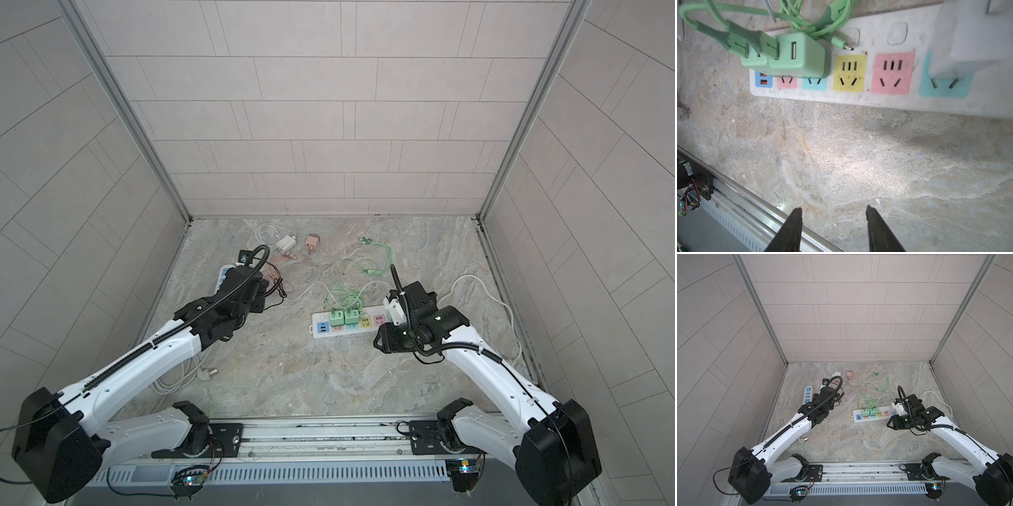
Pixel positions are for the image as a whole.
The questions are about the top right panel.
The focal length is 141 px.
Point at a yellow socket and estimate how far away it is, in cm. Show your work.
Position in the image: (850, 72)
Edges: (834, 71), (865, 73)
Span in pixels = √((865 - 834)² + (73 - 71)²) = 31 px
True span ≈ 3.3 cm
Distance from the camera = focal length × true span / span in pixels = 141 × 3.3 / 31 = 15.0 cm
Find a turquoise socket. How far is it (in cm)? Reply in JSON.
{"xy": [945, 89], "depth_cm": 11.6}
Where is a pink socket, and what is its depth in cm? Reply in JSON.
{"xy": [893, 72], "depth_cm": 13.1}
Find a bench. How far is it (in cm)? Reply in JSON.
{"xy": [857, 152], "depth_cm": 18.9}
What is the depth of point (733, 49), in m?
0.128
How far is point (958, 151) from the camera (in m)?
0.144
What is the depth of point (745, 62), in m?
0.144
